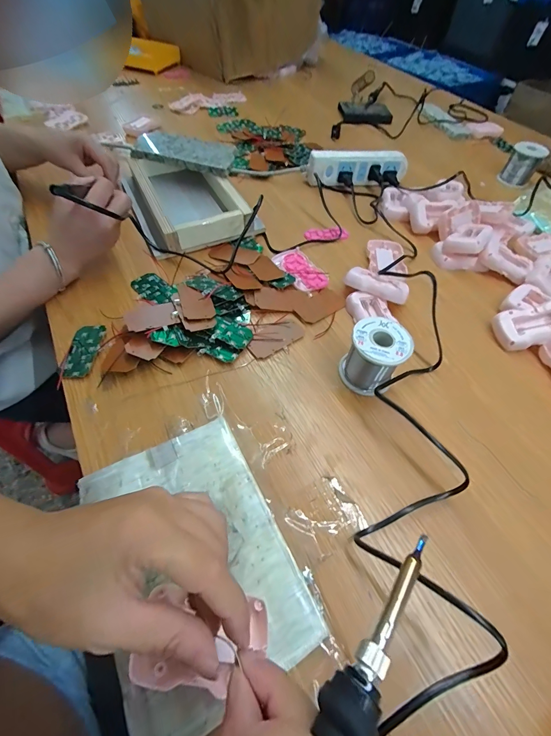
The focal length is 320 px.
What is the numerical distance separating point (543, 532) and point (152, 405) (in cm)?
39.2

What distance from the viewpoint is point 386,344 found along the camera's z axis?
0.327m

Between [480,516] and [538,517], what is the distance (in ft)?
0.186

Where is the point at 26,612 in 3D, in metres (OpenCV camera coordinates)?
(-0.107, 0.105, 0.138)

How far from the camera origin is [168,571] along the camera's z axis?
143 mm

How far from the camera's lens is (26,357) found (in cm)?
51.4

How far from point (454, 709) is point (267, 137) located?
0.930 metres

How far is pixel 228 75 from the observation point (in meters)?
0.949

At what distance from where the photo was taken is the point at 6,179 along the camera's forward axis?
0.493m

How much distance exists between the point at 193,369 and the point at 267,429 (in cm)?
11.2

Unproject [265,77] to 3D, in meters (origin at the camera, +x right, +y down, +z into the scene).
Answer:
(-0.034, -0.932, 1.030)

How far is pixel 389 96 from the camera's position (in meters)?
0.959

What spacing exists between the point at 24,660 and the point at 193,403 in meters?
0.265

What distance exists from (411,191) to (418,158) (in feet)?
1.069

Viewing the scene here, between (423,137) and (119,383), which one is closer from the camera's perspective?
(119,383)

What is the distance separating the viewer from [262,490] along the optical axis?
11.50 inches

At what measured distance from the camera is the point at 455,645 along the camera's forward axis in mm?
241

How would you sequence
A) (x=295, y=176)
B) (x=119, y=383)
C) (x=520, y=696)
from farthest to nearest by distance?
(x=295, y=176)
(x=119, y=383)
(x=520, y=696)

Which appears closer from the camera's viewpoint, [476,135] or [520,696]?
[520,696]

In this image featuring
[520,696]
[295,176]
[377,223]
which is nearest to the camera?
[520,696]

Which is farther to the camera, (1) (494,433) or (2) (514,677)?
(1) (494,433)

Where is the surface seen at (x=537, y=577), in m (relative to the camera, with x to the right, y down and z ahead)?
(0.224, 0.178, 0.273)

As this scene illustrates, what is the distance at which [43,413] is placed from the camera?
57.2cm
